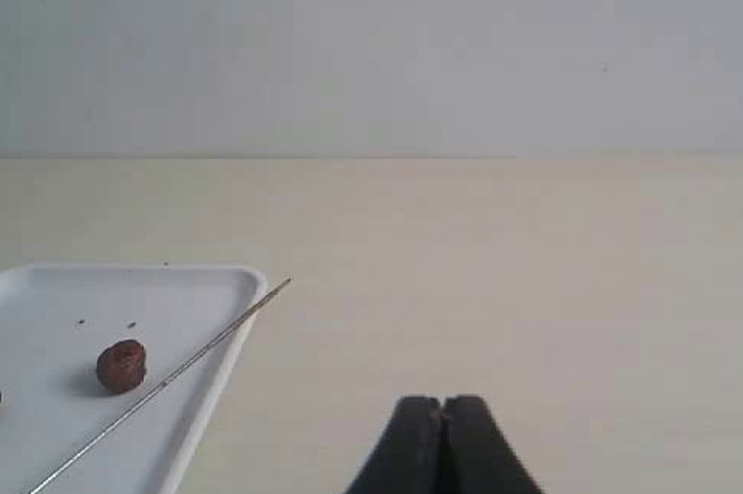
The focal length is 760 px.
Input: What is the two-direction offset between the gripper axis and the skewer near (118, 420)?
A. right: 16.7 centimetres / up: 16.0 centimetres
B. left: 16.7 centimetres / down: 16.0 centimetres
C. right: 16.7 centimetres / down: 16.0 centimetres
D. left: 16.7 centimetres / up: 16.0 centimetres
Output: B
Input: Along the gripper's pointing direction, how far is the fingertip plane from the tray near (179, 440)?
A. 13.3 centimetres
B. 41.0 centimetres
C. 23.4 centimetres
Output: C
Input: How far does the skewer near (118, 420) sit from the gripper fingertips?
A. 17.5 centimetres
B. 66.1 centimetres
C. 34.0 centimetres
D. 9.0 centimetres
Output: C
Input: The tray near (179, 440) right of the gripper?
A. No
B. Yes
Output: A
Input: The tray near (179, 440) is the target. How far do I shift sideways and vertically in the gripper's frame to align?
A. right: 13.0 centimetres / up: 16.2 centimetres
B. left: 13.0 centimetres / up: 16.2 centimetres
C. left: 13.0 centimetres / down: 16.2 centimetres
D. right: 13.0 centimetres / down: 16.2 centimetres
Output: C
